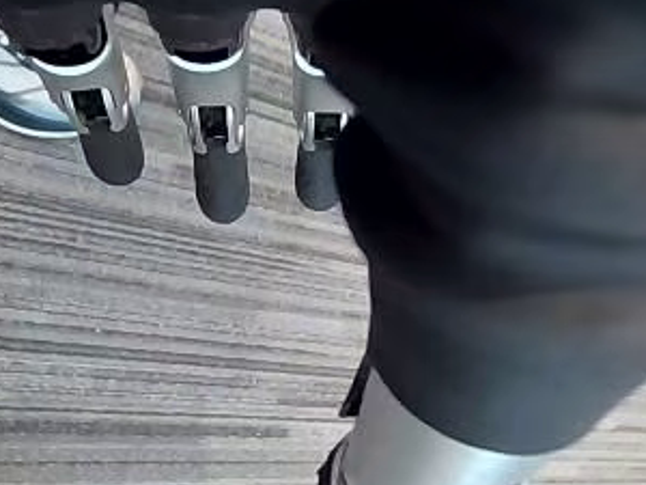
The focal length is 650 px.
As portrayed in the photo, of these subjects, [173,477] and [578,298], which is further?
[173,477]

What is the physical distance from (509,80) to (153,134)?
1.964ft

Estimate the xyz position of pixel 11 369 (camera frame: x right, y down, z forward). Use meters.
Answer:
(-0.274, 0.112, 0.557)

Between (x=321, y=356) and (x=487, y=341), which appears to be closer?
(x=487, y=341)

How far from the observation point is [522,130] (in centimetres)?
7.0

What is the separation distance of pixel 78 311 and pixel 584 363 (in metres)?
0.556

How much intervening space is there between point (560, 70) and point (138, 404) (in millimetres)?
610

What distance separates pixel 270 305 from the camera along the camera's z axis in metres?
0.698

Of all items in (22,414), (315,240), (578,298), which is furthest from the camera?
(315,240)

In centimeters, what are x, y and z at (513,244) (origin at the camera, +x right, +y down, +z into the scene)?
(2.3, 0.1, 8.2)

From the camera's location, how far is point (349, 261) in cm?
75.8

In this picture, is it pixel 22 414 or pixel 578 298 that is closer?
pixel 578 298

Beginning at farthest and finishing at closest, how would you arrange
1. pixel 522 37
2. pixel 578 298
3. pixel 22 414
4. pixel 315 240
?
pixel 315 240
pixel 22 414
pixel 578 298
pixel 522 37

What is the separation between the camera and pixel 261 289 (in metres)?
0.692

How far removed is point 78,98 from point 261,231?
21.17 inches

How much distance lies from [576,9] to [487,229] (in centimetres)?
2.6

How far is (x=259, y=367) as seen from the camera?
0.688 metres

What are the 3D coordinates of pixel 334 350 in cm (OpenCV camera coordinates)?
(1.3, 12.5, 74.3)

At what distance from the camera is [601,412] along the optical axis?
0.401 feet

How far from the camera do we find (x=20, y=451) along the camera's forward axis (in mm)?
558

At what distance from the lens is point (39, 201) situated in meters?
0.575

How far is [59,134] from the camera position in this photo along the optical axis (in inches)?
22.76

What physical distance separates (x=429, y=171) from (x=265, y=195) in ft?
2.052
